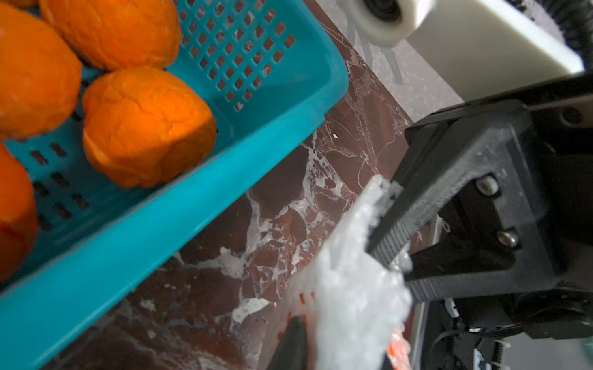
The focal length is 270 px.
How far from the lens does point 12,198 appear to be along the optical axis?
11.4 centimetres

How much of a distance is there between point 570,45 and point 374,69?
478mm

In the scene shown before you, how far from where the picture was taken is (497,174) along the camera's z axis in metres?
0.085

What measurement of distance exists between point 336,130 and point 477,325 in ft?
0.844

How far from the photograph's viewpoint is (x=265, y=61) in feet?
0.680

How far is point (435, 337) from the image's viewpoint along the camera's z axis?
10.49 inches

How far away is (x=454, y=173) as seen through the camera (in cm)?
8.7

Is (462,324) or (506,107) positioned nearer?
(506,107)

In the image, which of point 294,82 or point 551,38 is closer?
point 551,38

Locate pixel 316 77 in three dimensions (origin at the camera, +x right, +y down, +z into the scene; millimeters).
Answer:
(15, -70, 188)

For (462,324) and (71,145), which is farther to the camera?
(462,324)

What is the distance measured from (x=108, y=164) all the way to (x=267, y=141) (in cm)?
8.6

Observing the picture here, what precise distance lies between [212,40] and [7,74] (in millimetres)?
123

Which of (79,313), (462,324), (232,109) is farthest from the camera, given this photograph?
(462,324)

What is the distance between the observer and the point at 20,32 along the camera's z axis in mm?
133

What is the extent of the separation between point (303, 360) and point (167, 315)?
4.94 inches

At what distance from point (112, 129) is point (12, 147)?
2.55 inches

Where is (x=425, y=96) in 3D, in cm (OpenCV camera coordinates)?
(25.4, -16.4, 50.1)

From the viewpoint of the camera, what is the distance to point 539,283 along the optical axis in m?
0.091

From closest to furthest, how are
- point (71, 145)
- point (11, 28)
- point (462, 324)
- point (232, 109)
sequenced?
point (11, 28) → point (71, 145) → point (232, 109) → point (462, 324)

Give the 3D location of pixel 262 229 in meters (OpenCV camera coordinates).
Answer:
(-0.025, 0.033, 0.226)

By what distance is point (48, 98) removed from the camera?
0.464 feet

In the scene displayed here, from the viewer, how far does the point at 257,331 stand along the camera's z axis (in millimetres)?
195
